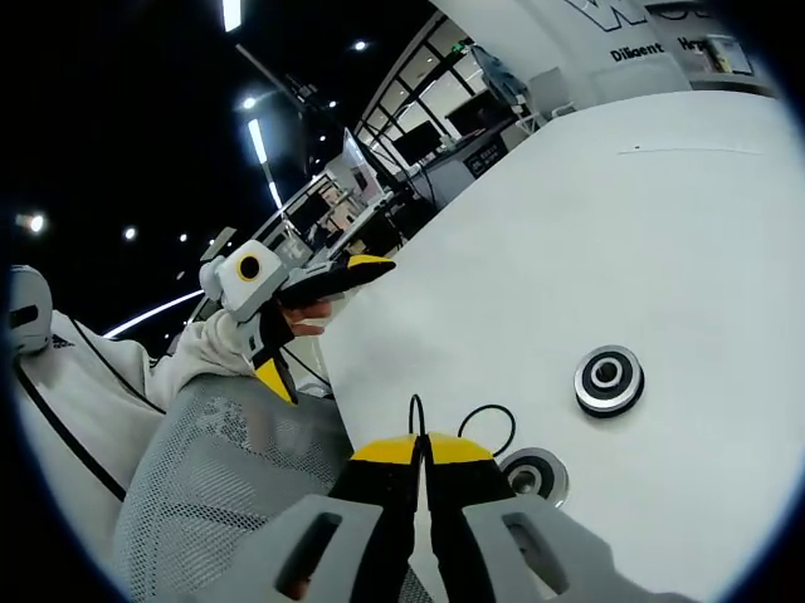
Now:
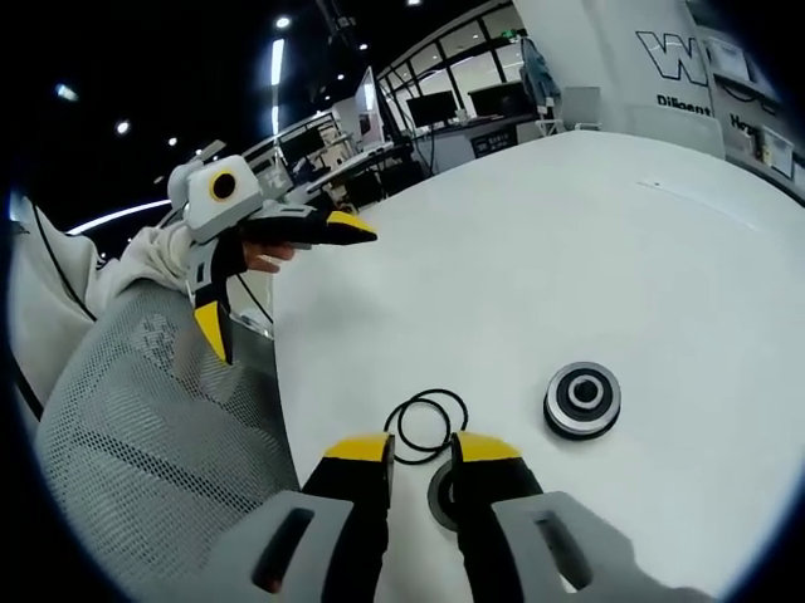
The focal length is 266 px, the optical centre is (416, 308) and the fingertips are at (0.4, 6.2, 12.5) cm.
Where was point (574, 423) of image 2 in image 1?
[602, 402]
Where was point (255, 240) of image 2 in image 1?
[293, 306]
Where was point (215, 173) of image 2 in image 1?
[238, 260]
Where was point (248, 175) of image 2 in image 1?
[267, 253]
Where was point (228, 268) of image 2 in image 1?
[276, 338]
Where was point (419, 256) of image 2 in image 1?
[446, 290]
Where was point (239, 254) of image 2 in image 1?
[283, 322]
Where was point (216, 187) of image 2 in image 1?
[243, 271]
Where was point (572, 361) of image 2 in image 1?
[592, 349]
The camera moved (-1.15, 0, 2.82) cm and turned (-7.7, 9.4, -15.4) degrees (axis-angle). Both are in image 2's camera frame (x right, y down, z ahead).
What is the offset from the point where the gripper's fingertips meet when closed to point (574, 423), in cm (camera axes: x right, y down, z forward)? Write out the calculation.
Same point in image 1: (602, 402)
Lens distortion: noticeable, but triangulation still works here
Corrected for the turn = (602, 402) rotated by (7.7, -9.4, 15.4) degrees = (515, 392)
Shift in x = 515 − 574 = -59 px
Pixels from centre = 515 − 416 = 99 px
Depth = (focal length × move right − pixels from centre × move ahead) / shift = (266 × (-1.15) − 99 × 2.82) / (-59) = (-305.9 − 279.18) / (-59) = -585.08 / (-59) = 9.9 cm
Right of the camera ≈ 7.3 cm
Down from the camera ≈ 5.3 cm
Offset = (right, down, depth) − fingertips = (7.3, 5.3, 9.9) − (0.4, 6.2, 12.5) = (6.9, -0.9, -2.6) cm
Between the fingers? no
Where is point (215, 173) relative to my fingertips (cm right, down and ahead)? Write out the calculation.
Same point in image 1: (238, 260)
Lens distortion: too large to triangulate
Depth ≈ 15.3 cm
Right of the camera ≈ -16.8 cm
Down from the camera ≈ -11.2 cm
Offset = (right, down, depth) − fingertips = (-16.8, -11.2, 15.3) − (0.4, 6.2, 12.5) = (-17.2, -17.4, 2.8) cm
Between the fingers? no
